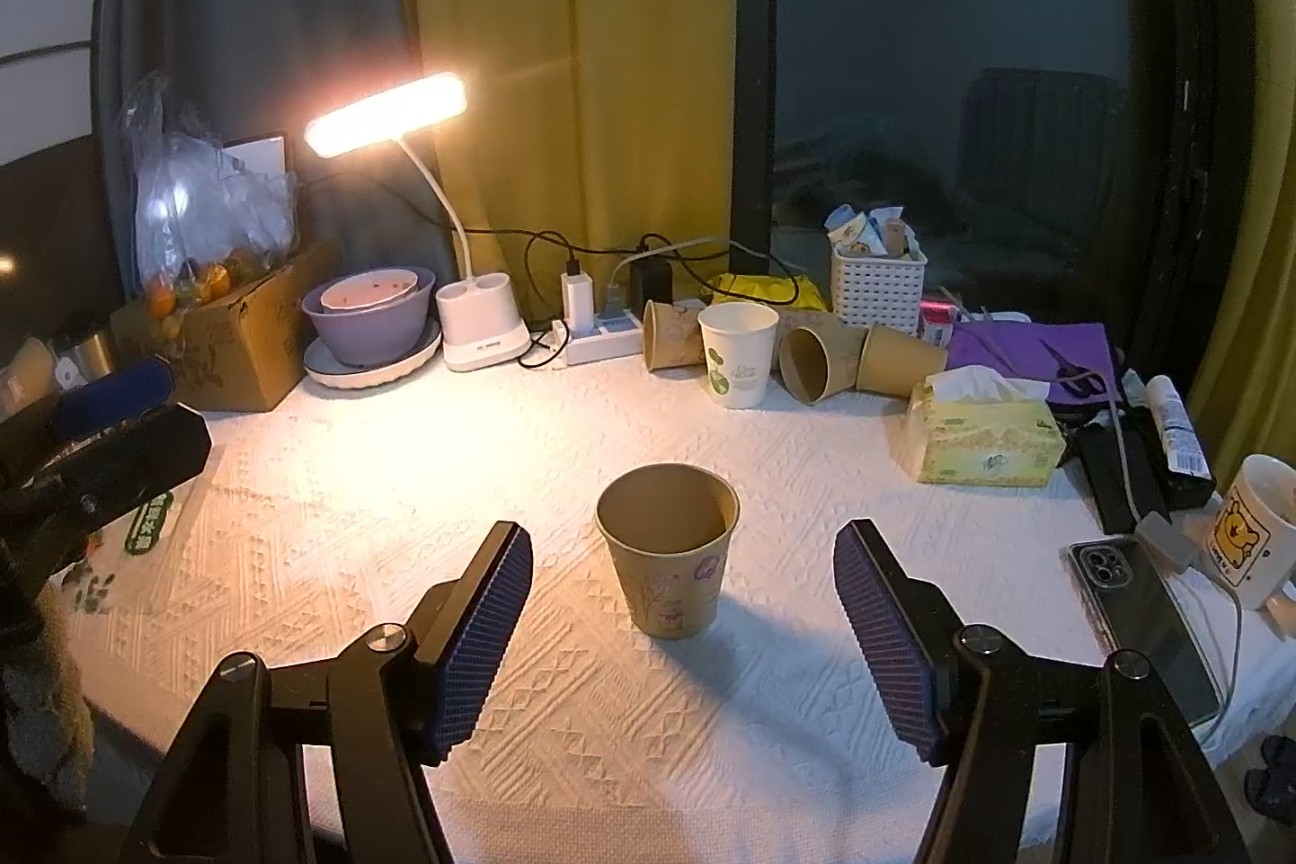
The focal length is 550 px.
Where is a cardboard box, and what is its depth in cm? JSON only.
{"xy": [233, 347], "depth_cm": 43.3}
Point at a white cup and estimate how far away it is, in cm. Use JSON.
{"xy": [739, 351], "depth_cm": 47.8}
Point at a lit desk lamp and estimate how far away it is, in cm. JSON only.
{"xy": [386, 113], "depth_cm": 38.2}
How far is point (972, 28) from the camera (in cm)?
59.9
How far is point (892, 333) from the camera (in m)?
0.49
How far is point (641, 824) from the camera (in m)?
0.19
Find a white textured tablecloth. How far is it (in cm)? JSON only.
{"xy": [349, 512], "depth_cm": 36.9}
